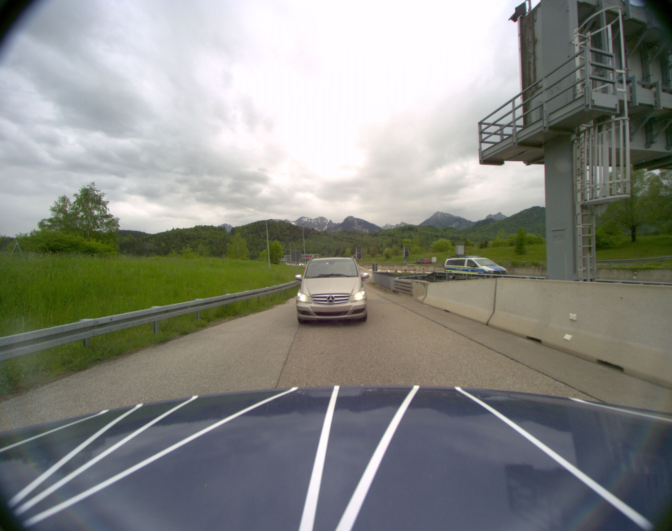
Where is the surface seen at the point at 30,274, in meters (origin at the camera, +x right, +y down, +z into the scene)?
(-9.39, 0.19, 7.22)

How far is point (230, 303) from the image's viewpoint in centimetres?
784

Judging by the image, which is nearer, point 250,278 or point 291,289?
point 291,289

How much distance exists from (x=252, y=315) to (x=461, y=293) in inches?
274

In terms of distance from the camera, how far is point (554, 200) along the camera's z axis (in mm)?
6538

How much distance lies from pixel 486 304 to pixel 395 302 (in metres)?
4.65

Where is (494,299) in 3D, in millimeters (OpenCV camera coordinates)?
(3745, 749, 5638)

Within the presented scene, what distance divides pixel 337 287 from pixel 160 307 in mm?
6047

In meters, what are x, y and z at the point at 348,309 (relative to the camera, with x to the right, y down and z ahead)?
(0.26, 0.99, 5.68)

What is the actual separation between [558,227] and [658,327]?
461 cm

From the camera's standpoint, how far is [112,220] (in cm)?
3228

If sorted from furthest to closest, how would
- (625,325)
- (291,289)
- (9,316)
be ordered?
(291,289) → (9,316) → (625,325)

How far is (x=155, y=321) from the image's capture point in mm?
5245

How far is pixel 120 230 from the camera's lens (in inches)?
1282

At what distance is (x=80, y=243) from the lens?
1606 centimetres

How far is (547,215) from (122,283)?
14008mm

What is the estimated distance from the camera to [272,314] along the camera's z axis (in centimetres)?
866

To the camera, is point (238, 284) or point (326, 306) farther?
point (238, 284)

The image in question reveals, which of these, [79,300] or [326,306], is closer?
[326,306]

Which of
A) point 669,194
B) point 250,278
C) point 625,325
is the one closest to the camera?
point 625,325

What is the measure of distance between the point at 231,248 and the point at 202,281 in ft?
175

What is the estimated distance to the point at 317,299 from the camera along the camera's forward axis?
19.0 ft

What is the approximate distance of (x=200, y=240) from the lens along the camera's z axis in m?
37.2
